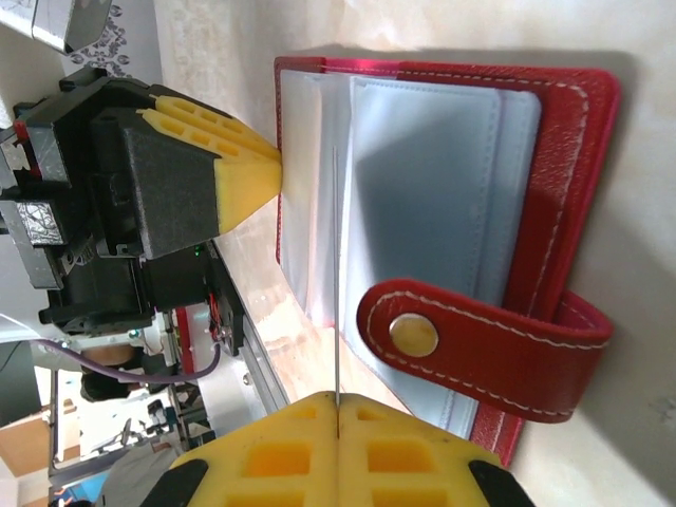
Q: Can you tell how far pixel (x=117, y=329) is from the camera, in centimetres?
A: 39.3
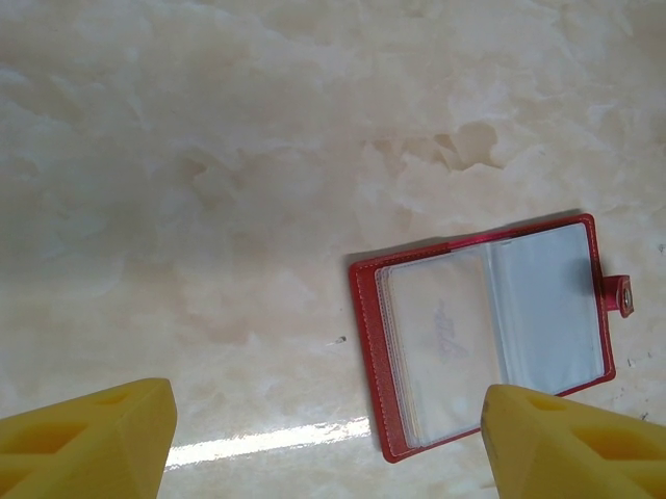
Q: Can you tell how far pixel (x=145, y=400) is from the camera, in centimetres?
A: 8.0
